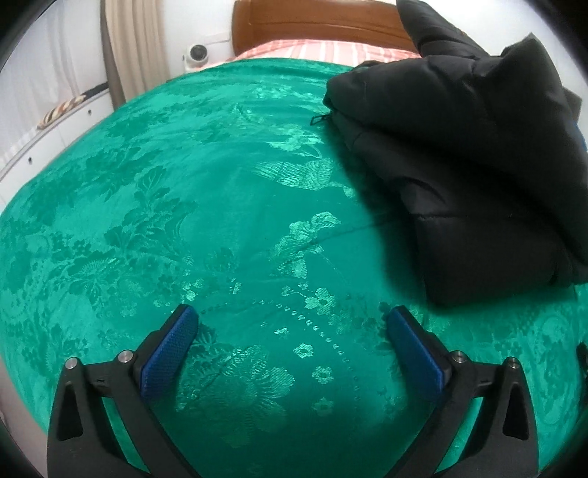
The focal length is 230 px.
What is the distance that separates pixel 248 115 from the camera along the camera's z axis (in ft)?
0.84

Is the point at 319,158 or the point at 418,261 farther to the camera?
the point at 319,158

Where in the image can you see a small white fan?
(198, 55)

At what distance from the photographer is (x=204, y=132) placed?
225mm

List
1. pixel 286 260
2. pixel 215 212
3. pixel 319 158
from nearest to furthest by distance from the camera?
pixel 286 260 → pixel 215 212 → pixel 319 158

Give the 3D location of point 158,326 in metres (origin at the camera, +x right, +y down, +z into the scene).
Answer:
(-0.067, 0.041, 0.096)

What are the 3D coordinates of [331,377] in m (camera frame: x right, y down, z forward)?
(0.017, 0.057, 0.086)

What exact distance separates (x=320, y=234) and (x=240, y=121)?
0.655 feet

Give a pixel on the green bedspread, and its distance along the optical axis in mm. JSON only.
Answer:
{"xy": [206, 206], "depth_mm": 148}

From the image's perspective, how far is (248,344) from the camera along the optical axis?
0.10 meters

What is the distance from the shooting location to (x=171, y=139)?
0.22 meters

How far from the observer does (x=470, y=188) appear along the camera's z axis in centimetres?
8.3

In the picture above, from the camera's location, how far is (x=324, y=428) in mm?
71

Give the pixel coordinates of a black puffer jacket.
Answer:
[474, 154]

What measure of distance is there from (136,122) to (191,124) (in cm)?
14.8

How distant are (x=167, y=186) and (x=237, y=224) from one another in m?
0.08

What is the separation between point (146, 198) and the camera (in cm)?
15.5

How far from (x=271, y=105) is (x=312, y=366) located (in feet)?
1.07

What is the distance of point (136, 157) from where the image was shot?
7.82 inches

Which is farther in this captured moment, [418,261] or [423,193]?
[418,261]
